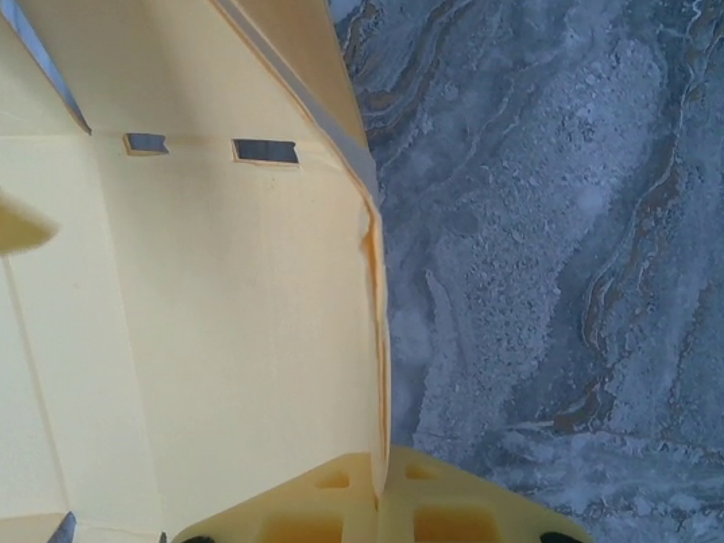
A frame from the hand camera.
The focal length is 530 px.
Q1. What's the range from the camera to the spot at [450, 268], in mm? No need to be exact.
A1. around 211 mm

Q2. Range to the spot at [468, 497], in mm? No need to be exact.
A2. around 72 mm

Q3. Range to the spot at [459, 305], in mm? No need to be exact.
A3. around 214 mm

